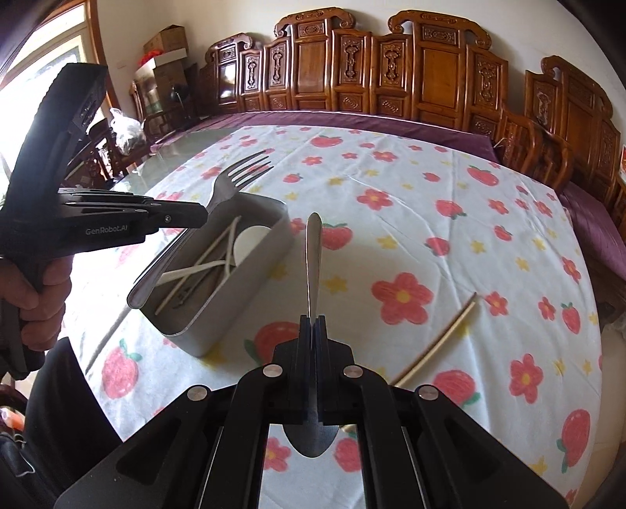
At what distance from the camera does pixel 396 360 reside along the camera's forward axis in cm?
20.6

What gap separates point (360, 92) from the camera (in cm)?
100.8

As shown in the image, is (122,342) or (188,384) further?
(122,342)

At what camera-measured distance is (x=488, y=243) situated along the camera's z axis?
0.923ft

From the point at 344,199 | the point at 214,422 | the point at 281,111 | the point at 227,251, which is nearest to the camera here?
the point at 214,422

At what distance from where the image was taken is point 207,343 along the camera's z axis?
0.22 metres

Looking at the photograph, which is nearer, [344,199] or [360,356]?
[360,356]

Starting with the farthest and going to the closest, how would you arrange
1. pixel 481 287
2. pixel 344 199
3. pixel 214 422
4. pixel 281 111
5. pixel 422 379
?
pixel 281 111 > pixel 344 199 > pixel 481 287 > pixel 422 379 > pixel 214 422

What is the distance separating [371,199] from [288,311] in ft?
0.74

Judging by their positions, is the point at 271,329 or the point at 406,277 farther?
the point at 406,277

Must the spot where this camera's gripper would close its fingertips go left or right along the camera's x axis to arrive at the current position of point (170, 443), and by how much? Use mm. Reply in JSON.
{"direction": "left", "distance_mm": 43}

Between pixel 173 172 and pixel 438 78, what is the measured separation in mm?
1191

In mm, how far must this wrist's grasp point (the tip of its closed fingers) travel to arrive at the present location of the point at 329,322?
115

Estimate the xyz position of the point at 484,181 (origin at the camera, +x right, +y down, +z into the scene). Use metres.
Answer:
(0.361, -0.173, 0.387)

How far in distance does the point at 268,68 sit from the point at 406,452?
5.640ft

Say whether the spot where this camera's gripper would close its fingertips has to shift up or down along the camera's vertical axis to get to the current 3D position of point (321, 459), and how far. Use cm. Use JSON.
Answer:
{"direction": "down", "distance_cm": 12.8}

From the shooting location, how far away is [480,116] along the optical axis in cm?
76.4

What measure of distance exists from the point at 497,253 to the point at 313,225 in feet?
0.93

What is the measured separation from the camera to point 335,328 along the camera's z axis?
237 millimetres

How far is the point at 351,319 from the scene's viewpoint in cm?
24.0

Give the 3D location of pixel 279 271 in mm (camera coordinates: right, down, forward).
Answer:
(-39, 8, 293)

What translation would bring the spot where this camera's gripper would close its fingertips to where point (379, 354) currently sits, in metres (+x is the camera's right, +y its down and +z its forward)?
(0.063, 0.049, 0.083)

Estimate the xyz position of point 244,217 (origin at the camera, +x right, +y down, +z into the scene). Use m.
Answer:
(-0.101, -0.071, 0.351)

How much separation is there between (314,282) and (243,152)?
1.805 feet

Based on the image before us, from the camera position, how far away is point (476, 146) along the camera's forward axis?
0.74 m

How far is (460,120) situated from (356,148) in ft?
2.67

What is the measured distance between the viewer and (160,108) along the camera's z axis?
51.23 inches
